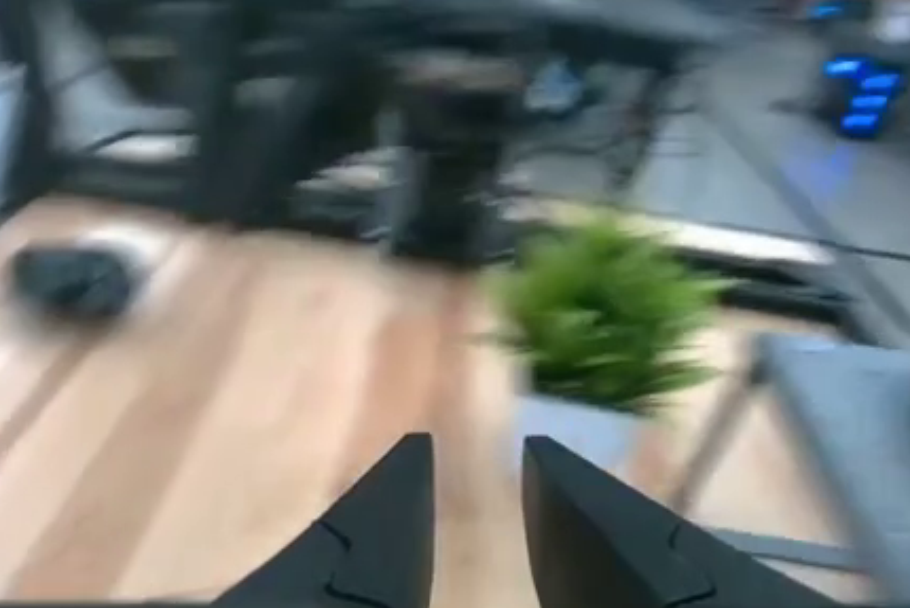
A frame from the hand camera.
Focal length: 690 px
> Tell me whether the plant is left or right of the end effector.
It's right for the plant.
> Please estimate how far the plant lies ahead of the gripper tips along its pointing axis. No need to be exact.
Approx. 0.23 m.
